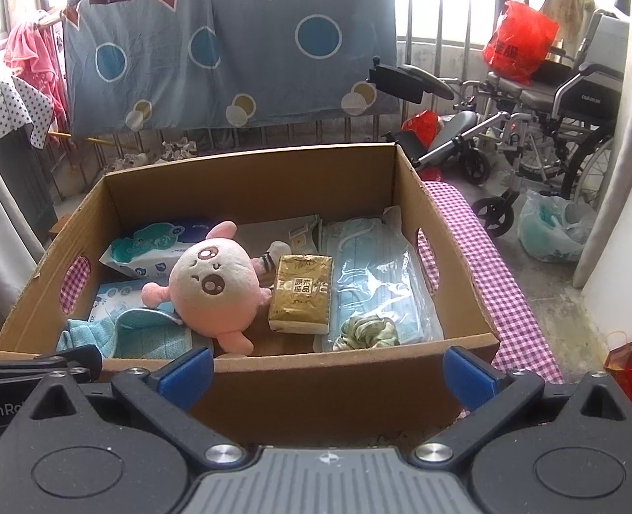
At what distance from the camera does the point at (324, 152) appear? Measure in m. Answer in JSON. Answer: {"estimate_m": 0.39}
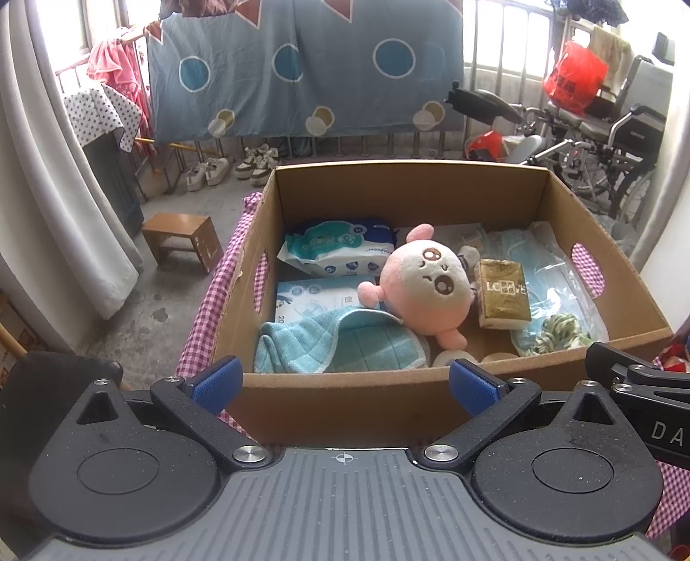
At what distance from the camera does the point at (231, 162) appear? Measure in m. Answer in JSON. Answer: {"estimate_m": 1.69}
